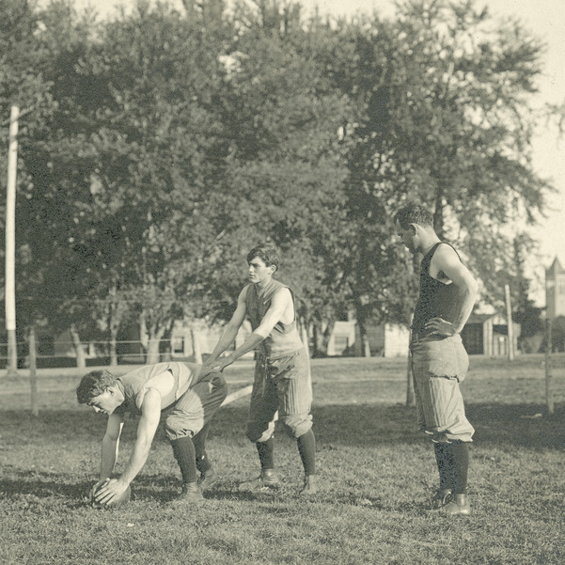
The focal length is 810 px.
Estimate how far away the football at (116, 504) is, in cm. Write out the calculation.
Edge pixels: (89, 494), (131, 494)
True size: about 29.3 cm
Size in the image = 131 - 89 = 42 px
Depth = focal length * true size / size in the image = 810 * 29.3 / 42 = 565.1 cm
